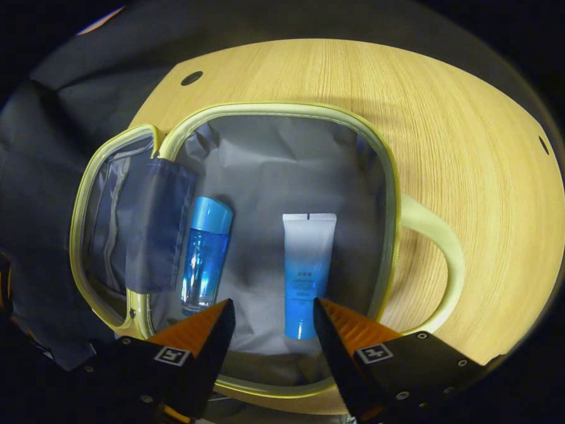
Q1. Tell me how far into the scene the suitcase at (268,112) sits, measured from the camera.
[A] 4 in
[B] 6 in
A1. B

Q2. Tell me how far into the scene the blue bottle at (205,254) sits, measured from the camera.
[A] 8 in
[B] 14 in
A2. A

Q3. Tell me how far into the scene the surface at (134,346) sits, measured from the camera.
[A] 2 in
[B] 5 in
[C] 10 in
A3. A

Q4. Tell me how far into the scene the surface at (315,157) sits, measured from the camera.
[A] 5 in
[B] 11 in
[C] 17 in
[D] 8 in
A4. D

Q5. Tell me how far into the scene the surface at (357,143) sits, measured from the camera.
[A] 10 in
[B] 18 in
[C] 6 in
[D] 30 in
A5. C

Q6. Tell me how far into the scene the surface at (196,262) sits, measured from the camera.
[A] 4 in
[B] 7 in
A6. B

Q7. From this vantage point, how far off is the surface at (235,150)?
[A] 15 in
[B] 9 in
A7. B

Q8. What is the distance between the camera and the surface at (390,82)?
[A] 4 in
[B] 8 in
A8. B

